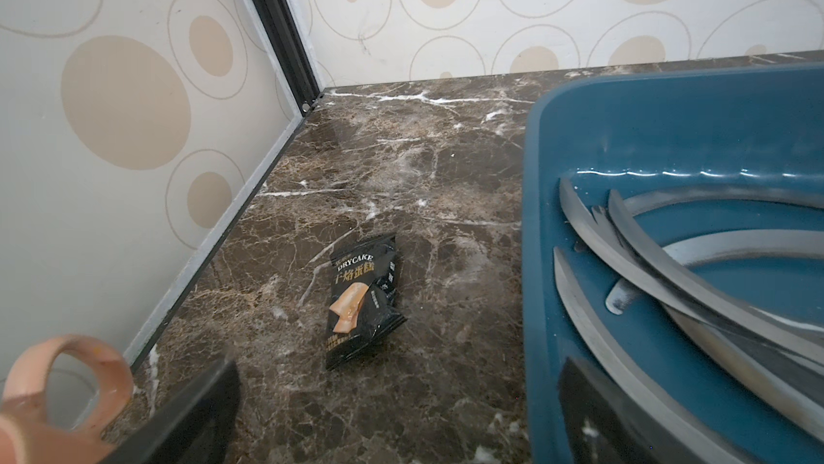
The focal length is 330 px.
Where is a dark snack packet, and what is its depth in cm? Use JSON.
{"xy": [365, 317], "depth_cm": 18.8}
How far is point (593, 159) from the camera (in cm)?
23.8
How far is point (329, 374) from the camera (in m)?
0.19
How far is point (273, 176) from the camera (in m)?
0.34
